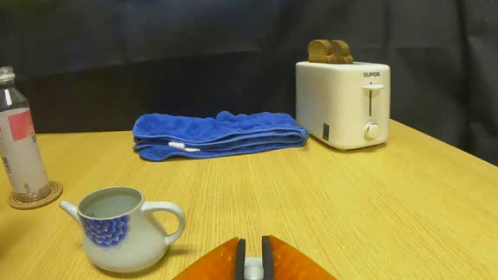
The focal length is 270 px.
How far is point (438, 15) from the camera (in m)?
0.569
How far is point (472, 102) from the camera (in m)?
0.545
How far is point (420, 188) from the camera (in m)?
0.301
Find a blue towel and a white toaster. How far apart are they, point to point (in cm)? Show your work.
Blue towel: pixel (232, 134), depth ≈ 51.8 cm
White toaster: pixel (342, 91), depth ≈ 44.5 cm
Offset across the image ≈ 20.9 cm
Depth offset = 51.8 - 44.5 = 7.3 cm
Straight-line distance = sqrt(offset across the image^2 + depth offset^2) = sqrt(20.9^2 + 7.3^2) = 22.1 cm
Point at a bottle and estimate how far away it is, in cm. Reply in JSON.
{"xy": [17, 146], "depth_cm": 25.9}
